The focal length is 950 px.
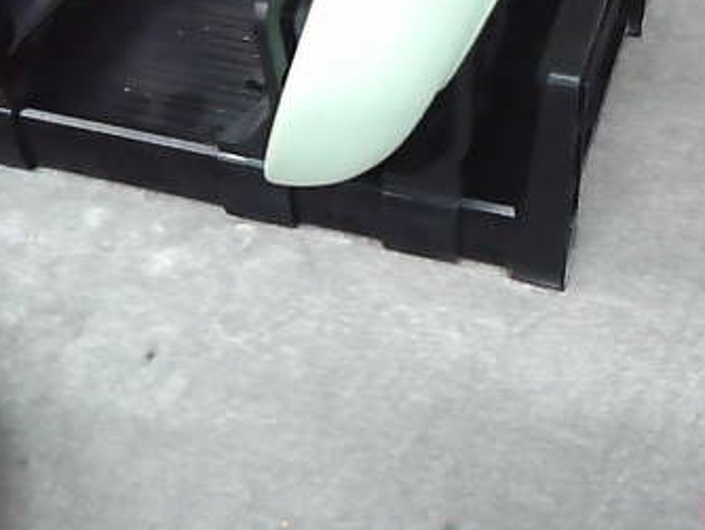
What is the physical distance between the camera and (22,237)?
0.998ft

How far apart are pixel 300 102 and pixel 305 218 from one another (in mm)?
101

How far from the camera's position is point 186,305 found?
0.281 meters

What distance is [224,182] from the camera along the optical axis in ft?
0.952

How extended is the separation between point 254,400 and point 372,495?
0.044 metres

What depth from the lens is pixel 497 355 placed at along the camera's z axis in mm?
258

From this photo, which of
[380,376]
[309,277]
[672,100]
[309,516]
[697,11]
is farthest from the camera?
[697,11]

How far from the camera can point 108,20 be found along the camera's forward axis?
1.142 ft

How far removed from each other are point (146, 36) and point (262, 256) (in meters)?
0.103

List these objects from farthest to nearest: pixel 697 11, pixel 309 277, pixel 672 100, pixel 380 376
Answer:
pixel 697 11
pixel 672 100
pixel 309 277
pixel 380 376

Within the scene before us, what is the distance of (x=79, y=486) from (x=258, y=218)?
0.310 ft

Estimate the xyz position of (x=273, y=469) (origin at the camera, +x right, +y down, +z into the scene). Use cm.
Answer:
(-2.1, 5.3, 24.7)

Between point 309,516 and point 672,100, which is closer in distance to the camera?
point 309,516

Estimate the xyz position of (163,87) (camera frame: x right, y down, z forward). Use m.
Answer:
(-0.062, -0.058, 0.327)

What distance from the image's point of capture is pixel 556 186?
0.238m

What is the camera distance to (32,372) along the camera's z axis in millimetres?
275

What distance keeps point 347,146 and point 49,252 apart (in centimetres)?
13.0

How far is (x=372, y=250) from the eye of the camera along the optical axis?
0.285 meters

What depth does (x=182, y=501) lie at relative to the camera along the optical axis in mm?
245

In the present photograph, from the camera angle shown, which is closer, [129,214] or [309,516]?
[309,516]

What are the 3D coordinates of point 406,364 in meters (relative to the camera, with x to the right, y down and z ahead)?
(0.015, 0.027, 0.260)

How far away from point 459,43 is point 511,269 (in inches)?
3.54

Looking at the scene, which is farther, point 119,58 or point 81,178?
point 119,58
